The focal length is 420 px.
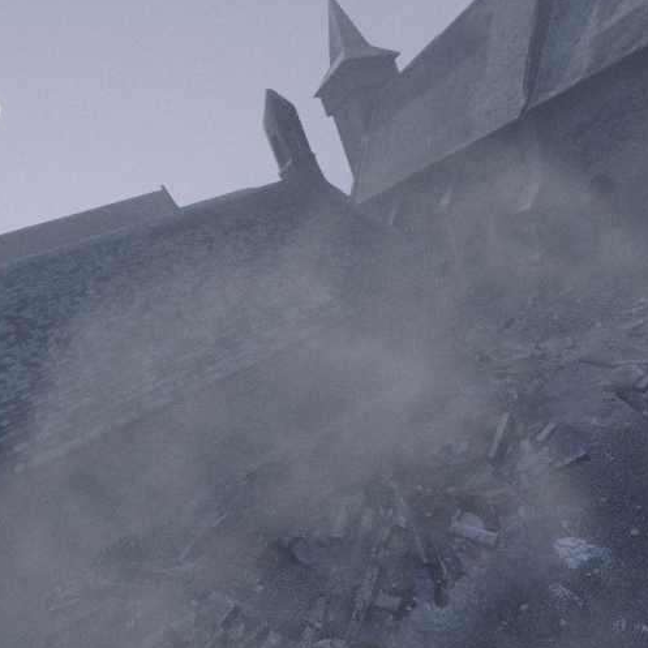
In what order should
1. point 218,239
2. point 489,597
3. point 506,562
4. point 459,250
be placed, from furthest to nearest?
point 459,250 → point 218,239 → point 506,562 → point 489,597

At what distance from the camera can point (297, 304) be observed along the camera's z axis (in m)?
15.0

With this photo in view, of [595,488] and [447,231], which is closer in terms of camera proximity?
[595,488]

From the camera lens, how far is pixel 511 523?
6.60 m

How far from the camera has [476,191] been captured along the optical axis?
18.6 meters

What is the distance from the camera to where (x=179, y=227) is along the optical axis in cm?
1800

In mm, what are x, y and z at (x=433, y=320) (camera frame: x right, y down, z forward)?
(4341, -135, 16290)

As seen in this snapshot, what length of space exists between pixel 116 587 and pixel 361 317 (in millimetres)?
10269

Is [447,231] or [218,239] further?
[447,231]

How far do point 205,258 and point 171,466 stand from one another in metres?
7.91

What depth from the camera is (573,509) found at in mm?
6307

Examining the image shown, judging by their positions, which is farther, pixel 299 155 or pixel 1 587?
pixel 299 155

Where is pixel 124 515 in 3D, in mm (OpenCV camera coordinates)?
(-5563, 5382, 11724)

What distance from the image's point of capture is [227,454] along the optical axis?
1293 centimetres

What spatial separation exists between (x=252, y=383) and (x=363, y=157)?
19449 mm

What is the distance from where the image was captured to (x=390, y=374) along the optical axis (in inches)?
610

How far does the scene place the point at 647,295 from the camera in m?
12.7

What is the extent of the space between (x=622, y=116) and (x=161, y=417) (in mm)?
16990

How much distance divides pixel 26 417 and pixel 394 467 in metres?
10.2

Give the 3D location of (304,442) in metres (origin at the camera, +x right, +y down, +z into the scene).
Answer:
(-0.58, 3.66, 12.71)

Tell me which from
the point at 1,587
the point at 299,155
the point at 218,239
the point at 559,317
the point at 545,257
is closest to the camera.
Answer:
the point at 1,587

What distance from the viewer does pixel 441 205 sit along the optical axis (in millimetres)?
19588

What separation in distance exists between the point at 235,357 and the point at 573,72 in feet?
47.9
